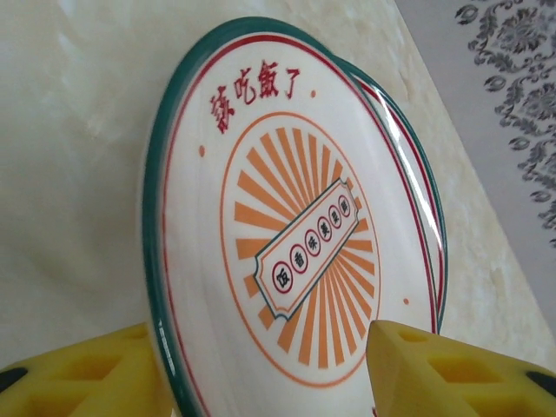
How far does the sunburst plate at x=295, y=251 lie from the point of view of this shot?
Around 0.151 m.

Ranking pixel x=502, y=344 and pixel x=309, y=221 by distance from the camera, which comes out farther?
pixel x=502, y=344

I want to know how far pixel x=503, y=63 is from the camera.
About 0.265 m.

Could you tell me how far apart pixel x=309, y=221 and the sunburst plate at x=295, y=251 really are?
approx 0.018 m

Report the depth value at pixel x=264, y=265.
The depth is 0.136 m.

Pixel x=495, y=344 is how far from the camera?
It's roughly 0.317 m from the lens.

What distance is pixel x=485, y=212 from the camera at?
Approximately 0.336 m.

